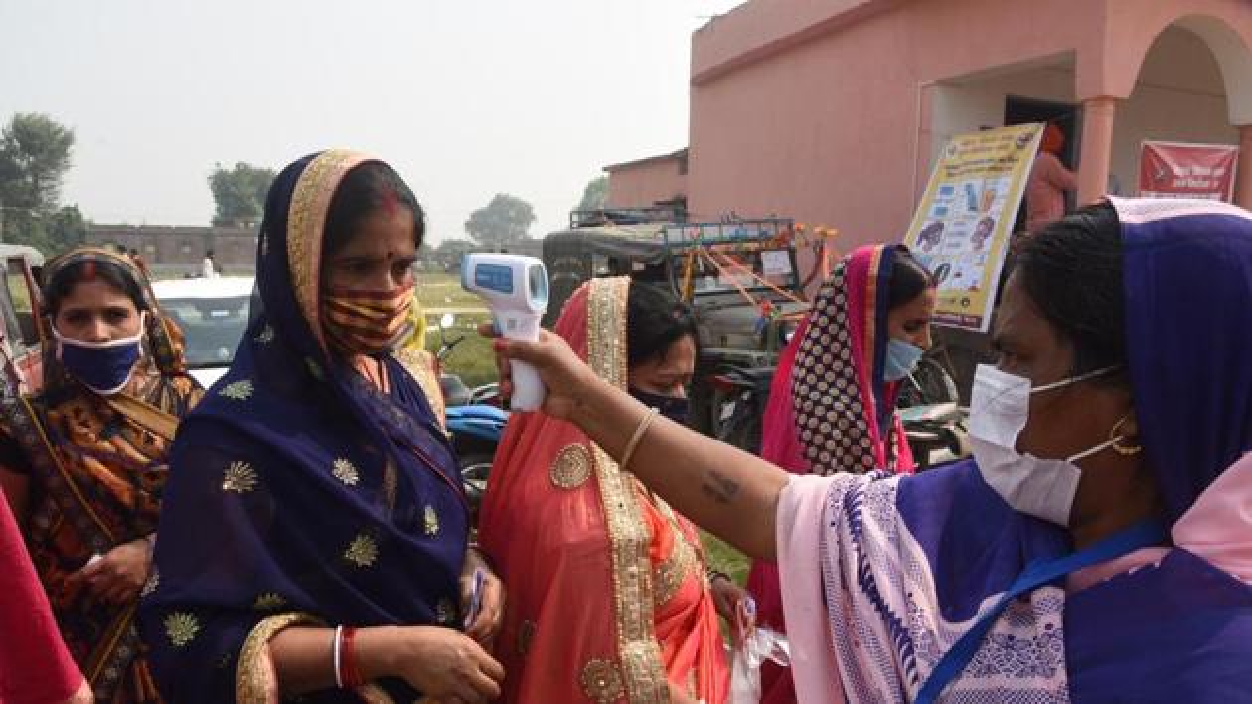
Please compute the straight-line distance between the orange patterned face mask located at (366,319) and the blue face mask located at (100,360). 55.6 centimeters
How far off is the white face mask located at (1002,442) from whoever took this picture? 113.0 centimeters
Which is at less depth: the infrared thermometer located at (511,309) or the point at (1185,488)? The point at (1185,488)
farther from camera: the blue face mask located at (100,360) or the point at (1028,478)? The blue face mask located at (100,360)
